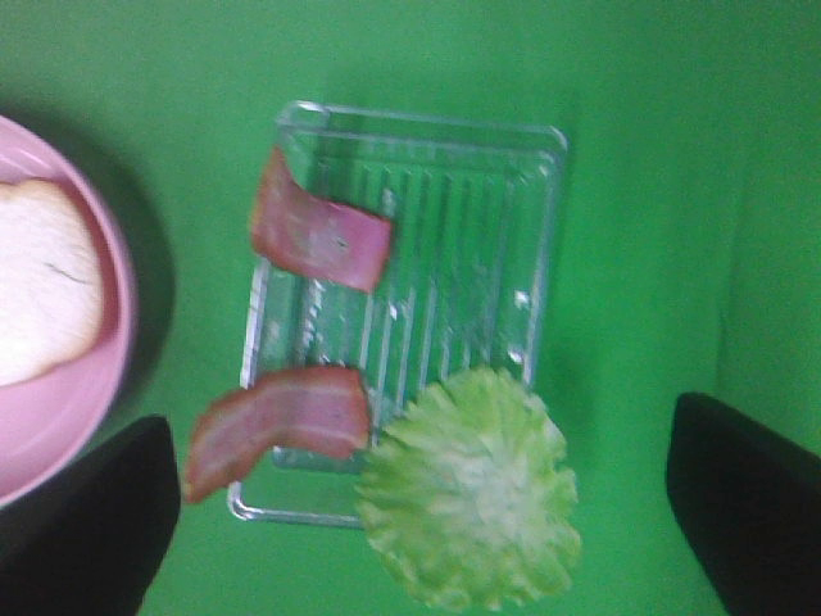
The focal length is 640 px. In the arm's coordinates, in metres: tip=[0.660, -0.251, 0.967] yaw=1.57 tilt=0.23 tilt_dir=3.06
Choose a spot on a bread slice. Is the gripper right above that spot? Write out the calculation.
Bread slice: pixel (49, 263)
Going straight down, the gripper lands at: (392, 286)
Gap right in the picture ≈ -0.168 m
Gap up in the picture ≈ 0.012 m
Picture right, in the arm's axes = (cos(yaw), sin(yaw)) = (cos(1.57), sin(1.57)) = (0.001, 1.000)
Picture up, in the arm's axes = (-sin(yaw), cos(yaw)) = (-1.000, 0.001)
Move = gap right × picture right + gap up × picture up = -0.168 × (0.001, 1.000) + 0.012 × (-1.000, 0.001) = (-0.012, -0.168) m
New position = tip + move = (0.660, -0.251) + (-0.012, -0.168) = (0.648, -0.419) m
Distance to move = √((-0.012)² + (-0.168)²) = 0.168 m
Lined up (within 0.02 m)? 0.168 ≥ 0.02, so no
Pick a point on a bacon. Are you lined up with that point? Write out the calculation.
Bacon: pixel (312, 410)
Going straight down, the gripper lands at: (392, 286)
Gap right in the picture ≈ -0.042 m
Gap up in the picture ≈ -0.064 m
Picture right, in the arm's axes = (cos(yaw), sin(yaw)) = (cos(1.57), sin(1.57)) = (0.001, 1.000)
Picture up, in the arm's axes = (-sin(yaw), cos(yaw)) = (-1.000, 0.001)
Move = gap right × picture right + gap up × picture up = -0.042 × (0.001, 1.000) + (-0.064) × (-1.000, 0.001) = (0.064, -0.042) m
New position = tip + move = (0.660, -0.251) + (0.064, -0.042) = (0.724, -0.293) m
Distance to move = √(0.064² + (-0.042)²) = 0.077 m
Lined up (within 0.02 m)? 0.077 ≥ 0.02, so no
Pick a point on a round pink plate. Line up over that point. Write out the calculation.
Round pink plate: pixel (53, 411)
Going straight down, the gripper lands at: (392, 286)
Gap right in the picture ≈ -0.176 m
Gap up in the picture ≈ -0.066 m
Picture right, in the arm's axes = (cos(yaw), sin(yaw)) = (cos(1.57), sin(1.57)) = (0.001, 1.000)
Picture up, in the arm's axes = (-sin(yaw), cos(yaw)) = (-1.000, 0.001)
Move = gap right × picture right + gap up × picture up = -0.176 × (0.001, 1.000) + (-0.066) × (-1.000, 0.001) = (0.066, -0.176) m
New position = tip + move = (0.660, -0.251) + (0.066, -0.176) = (0.726, -0.427) m
Distance to move = √(0.066² + (-0.176)²) = 0.188 m
Lined up before the move (within 0.02 m)? 0.188 ≥ 0.02, so no
